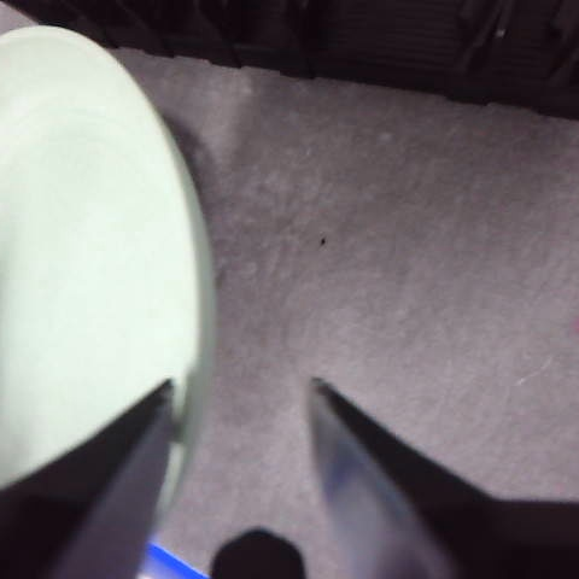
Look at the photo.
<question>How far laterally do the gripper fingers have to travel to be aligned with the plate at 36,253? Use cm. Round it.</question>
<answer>Left: 9cm.</answer>
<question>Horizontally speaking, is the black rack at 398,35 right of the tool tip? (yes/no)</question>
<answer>Yes.</answer>
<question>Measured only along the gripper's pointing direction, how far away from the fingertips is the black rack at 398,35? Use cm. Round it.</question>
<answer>Approximately 26cm.</answer>
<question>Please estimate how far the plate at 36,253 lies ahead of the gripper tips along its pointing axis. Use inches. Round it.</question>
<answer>Approximately 4in.</answer>
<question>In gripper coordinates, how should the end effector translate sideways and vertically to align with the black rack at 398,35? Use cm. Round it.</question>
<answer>Right: 9cm, then up: 10cm.</answer>
